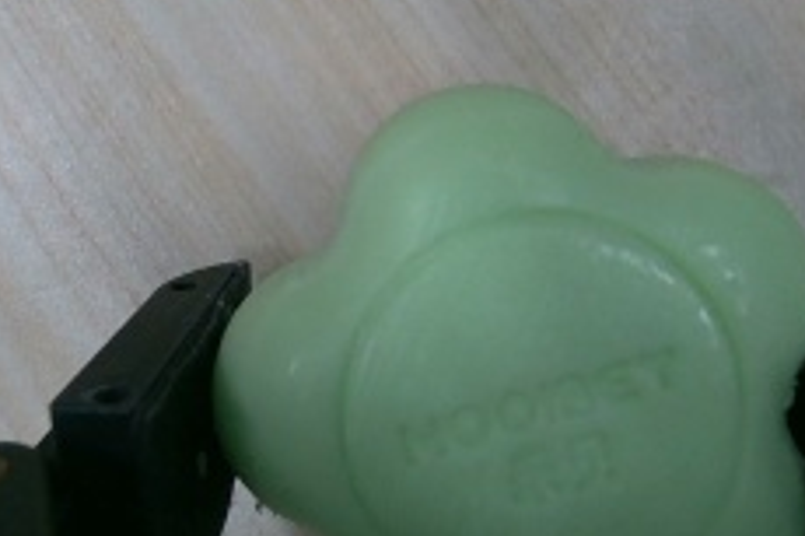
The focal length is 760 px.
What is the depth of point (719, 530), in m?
0.07
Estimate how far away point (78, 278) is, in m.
0.11
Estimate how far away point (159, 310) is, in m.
0.08
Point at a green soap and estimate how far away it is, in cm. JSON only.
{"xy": [505, 376], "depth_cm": 6.8}
